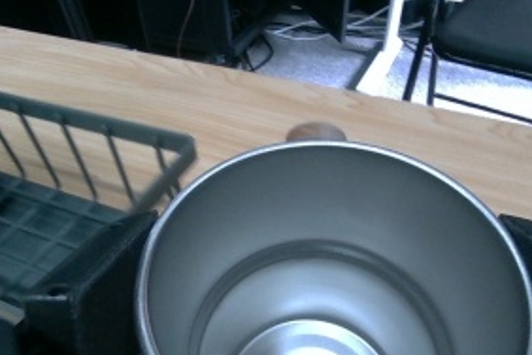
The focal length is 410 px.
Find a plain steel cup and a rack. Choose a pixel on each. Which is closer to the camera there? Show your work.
Plain steel cup: at (336, 314), depth ≈ 12.5 cm
Rack: at (106, 174), depth ≈ 31.0 cm
Comparison: 12.5 < 31.0
Answer: plain steel cup
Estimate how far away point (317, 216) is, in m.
0.112
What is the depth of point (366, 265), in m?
0.116
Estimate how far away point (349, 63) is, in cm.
171.8
